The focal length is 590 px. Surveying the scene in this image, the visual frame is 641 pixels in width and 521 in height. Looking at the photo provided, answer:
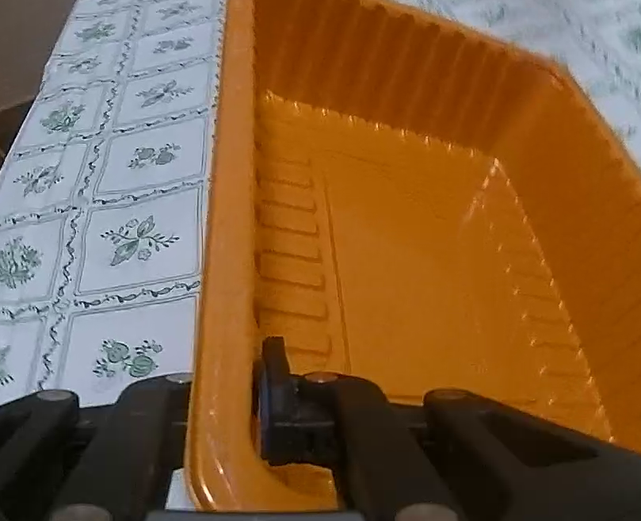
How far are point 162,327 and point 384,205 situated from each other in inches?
5.41

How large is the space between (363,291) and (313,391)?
11.4cm

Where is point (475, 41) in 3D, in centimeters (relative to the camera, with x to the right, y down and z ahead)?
(8.2, -11.0, 28.3)

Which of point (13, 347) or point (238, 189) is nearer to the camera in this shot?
point (238, 189)

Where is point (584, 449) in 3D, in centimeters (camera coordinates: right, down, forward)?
(3.9, 2.8, 7.7)

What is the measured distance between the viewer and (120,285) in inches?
13.12

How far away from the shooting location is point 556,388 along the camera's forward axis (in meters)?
0.22

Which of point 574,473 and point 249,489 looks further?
point 249,489

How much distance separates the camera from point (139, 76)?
19.26 inches

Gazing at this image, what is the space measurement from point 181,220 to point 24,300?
11.4 centimetres

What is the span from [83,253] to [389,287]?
218mm

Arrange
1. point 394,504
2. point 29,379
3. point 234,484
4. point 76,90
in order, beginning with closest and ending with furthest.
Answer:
point 394,504 < point 234,484 < point 29,379 < point 76,90

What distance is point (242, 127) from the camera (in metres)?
0.16

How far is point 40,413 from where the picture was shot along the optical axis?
0.08m

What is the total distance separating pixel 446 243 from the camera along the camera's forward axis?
258 millimetres

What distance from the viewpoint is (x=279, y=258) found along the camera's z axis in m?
0.21

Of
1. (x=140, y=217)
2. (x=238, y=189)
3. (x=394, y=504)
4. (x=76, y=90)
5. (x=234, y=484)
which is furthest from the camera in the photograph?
(x=76, y=90)

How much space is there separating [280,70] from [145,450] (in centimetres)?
23.3

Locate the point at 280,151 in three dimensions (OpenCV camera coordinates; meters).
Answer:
(-0.018, -0.048, 0.257)

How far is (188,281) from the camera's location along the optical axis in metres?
0.33

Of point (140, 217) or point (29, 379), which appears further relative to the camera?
point (140, 217)

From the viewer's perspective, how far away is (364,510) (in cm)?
6.9
